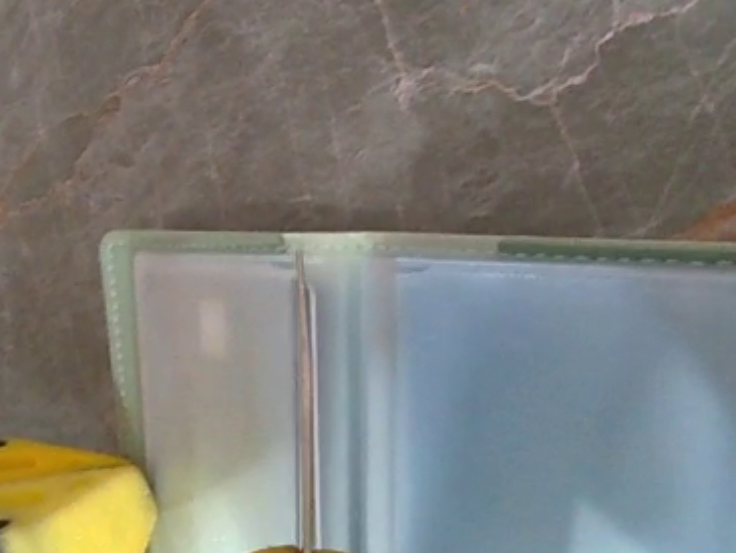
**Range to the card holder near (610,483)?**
0.112m.

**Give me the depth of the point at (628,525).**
0.111m.

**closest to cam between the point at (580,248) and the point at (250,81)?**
The point at (580,248).

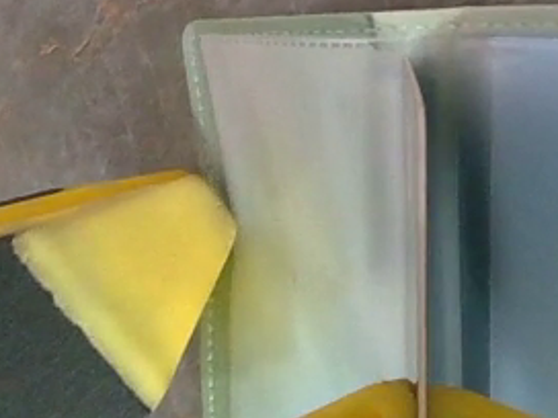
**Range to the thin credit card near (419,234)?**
0.117m.

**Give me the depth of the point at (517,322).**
0.106m.

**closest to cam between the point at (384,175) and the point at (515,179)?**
The point at (515,179).

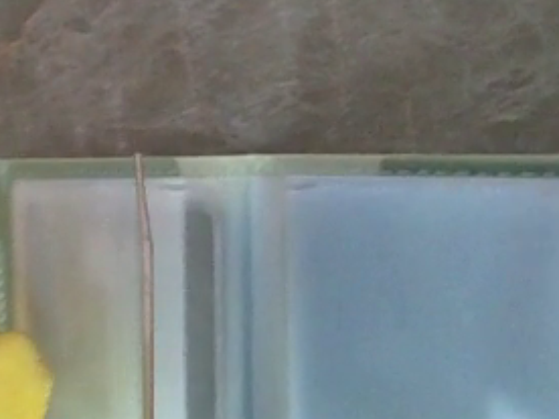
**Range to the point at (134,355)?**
0.154m.

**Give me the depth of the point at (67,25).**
0.176m.

